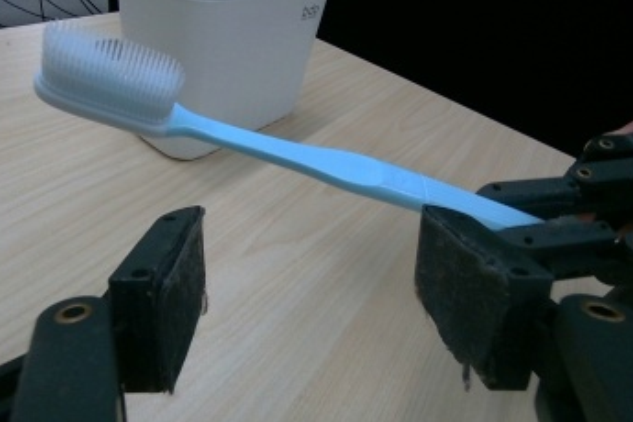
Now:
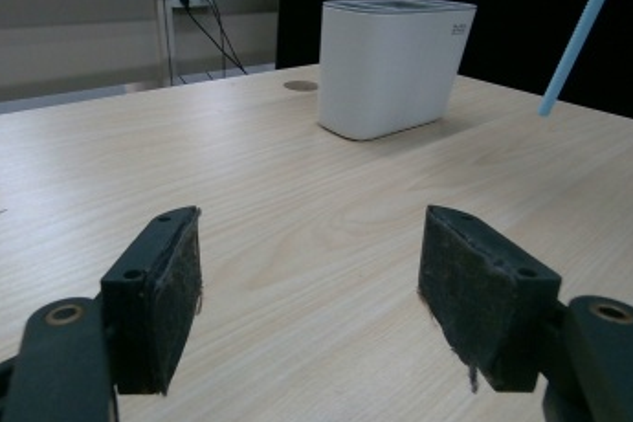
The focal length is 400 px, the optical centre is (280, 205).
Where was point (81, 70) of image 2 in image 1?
out of view
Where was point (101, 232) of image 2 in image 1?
out of view
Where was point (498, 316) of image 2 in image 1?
on the gripper
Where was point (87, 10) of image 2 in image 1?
out of view
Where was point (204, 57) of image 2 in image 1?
out of view
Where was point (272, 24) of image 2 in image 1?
out of view
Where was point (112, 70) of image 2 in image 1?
out of view
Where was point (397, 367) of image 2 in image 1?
out of view
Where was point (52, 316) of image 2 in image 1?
on the gripper
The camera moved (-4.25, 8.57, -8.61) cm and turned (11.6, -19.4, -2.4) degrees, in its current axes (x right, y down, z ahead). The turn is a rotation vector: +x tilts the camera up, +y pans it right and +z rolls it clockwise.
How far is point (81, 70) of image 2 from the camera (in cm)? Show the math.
In image 1: out of view, so can't triangulate
Depth: about 142.0 cm
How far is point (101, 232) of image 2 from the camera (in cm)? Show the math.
In image 1: out of view, so can't triangulate
Depth: about 24.2 cm
